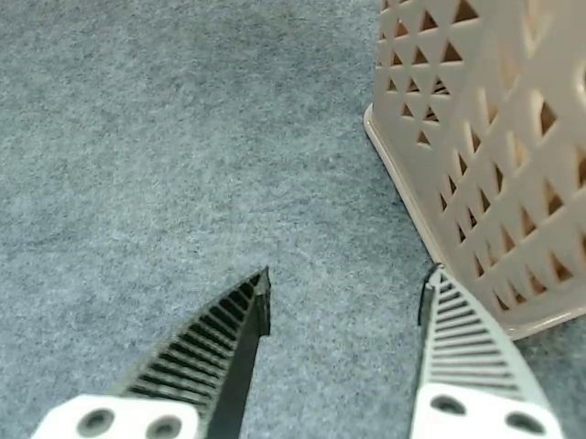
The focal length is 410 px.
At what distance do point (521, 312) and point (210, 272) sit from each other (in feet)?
0.453

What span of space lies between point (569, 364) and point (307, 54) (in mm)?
217

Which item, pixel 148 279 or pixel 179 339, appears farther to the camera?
pixel 148 279

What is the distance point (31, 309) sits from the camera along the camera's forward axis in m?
0.212

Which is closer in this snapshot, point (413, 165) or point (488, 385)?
point (488, 385)

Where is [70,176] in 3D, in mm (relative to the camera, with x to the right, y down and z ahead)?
(-130, -25, 244)

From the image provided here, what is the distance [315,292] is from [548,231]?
11.0 cm

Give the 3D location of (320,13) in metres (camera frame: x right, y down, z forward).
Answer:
(0.019, -0.138, 0.277)

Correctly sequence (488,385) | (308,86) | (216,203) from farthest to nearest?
(308,86) → (216,203) → (488,385)

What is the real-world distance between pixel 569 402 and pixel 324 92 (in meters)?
0.196

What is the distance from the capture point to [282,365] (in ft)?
0.616

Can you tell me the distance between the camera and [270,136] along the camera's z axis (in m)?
0.240

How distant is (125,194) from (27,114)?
99mm

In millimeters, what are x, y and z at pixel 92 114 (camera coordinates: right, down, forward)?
(-125, -66, 261)

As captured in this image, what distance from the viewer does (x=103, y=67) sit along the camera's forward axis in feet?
0.909

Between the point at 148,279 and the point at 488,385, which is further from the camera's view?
the point at 148,279

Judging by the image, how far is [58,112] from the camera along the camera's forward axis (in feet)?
0.870

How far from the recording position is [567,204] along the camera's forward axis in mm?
103

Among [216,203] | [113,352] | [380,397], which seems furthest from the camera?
[216,203]

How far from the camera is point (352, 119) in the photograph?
239 millimetres

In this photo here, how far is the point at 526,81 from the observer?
0.335ft

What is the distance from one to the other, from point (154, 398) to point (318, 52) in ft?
0.770

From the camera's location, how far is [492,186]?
0.132 m
